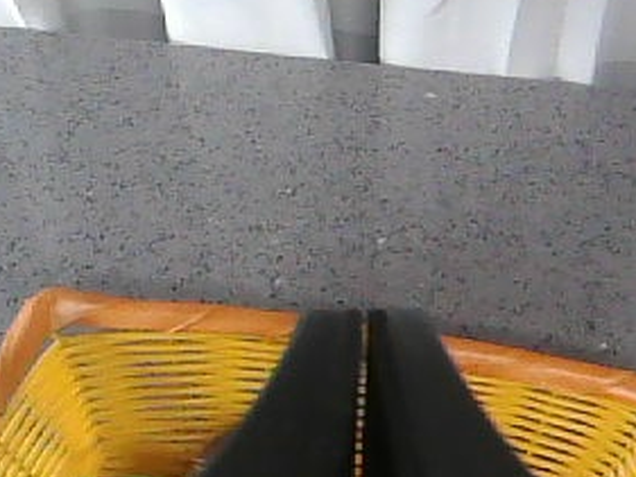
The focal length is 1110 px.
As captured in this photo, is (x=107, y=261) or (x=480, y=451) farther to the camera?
(x=107, y=261)

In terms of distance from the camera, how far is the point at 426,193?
1.967ft

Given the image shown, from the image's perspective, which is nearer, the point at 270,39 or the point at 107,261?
the point at 107,261

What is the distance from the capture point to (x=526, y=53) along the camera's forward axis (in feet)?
2.06

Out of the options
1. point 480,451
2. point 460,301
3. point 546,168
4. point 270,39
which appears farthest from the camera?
point 270,39

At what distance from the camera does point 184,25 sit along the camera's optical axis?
2.173 feet

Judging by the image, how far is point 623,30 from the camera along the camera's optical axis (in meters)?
0.63

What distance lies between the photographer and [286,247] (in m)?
0.58

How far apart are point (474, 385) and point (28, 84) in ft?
1.08

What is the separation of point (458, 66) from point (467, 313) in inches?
6.35

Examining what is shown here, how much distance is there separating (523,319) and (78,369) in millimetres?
215

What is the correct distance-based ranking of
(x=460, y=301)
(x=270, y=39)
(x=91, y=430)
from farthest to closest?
(x=270, y=39) → (x=460, y=301) → (x=91, y=430)

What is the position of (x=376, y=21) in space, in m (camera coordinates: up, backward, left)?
(0.129, -0.651, -0.035)

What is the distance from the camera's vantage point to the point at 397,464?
3.37 inches

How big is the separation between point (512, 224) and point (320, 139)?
118mm

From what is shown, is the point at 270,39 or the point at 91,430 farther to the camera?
the point at 270,39

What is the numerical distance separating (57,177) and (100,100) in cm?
5.7

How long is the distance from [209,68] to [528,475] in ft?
1.93

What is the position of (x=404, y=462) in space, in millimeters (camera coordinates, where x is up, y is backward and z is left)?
(-16, -85, -6)

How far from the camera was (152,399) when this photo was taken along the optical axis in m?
0.50

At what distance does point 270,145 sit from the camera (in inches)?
24.46

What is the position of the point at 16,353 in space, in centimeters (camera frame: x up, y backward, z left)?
(-4.7, -47.4, 12.4)

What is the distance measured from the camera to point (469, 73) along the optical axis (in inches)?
25.43
